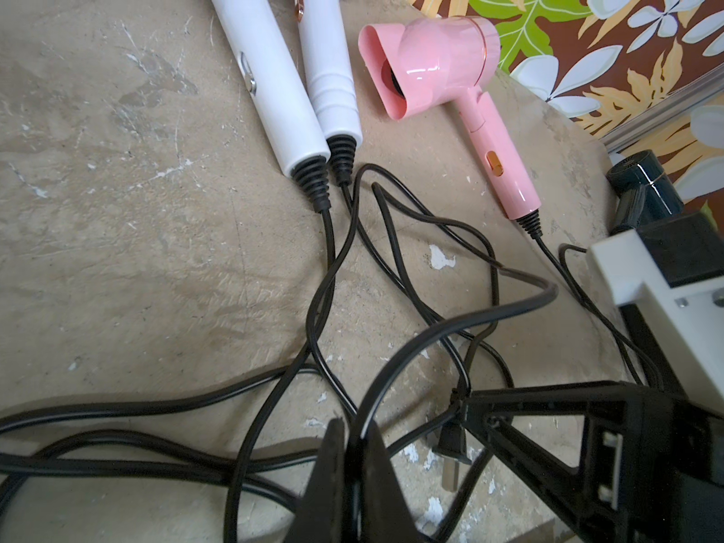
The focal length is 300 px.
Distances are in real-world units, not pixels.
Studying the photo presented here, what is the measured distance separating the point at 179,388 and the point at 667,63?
0.834m

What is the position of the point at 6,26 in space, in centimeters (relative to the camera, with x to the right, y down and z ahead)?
(-17.4, -11.2, 14.2)

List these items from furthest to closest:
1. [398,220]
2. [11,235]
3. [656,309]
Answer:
[398,220] → [656,309] → [11,235]

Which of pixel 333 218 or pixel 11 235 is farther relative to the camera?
pixel 333 218

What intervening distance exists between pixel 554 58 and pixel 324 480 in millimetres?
670

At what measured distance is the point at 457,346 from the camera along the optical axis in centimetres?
23.7

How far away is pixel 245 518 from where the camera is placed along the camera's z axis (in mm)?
136

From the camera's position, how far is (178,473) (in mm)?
122

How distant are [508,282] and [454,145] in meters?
0.145

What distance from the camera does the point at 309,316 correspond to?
0.172 m

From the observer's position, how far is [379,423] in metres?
0.184

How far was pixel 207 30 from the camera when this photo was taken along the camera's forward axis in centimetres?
20.2

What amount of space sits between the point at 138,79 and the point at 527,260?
35.8cm

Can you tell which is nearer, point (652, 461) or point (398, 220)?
point (652, 461)

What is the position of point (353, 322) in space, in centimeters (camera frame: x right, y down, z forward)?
(-0.6, 3.0, 19.5)

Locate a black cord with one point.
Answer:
[465,320]

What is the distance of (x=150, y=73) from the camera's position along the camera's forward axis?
0.568ft

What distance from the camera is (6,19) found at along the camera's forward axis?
0.469ft
